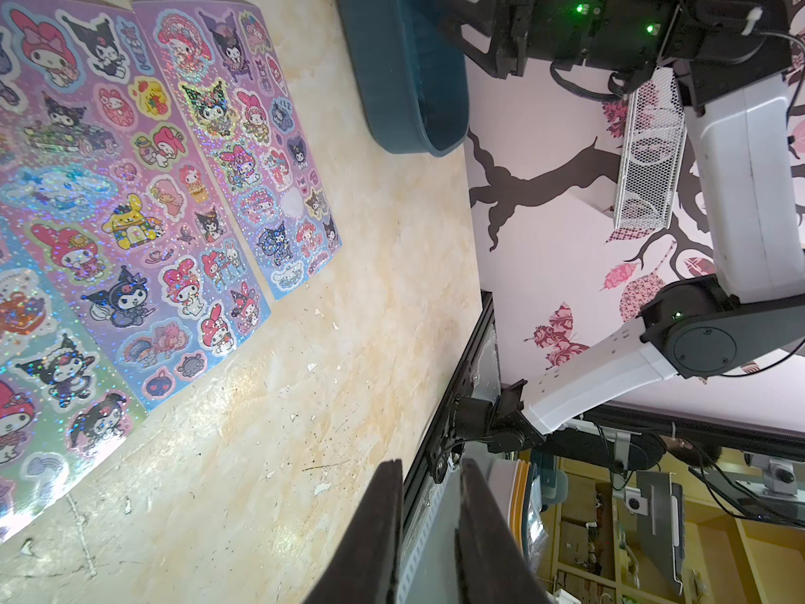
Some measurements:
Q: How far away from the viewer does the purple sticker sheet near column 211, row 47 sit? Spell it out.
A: Twenty centimetres
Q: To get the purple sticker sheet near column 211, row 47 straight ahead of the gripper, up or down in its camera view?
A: Up
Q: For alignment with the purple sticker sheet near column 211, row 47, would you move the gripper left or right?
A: Left
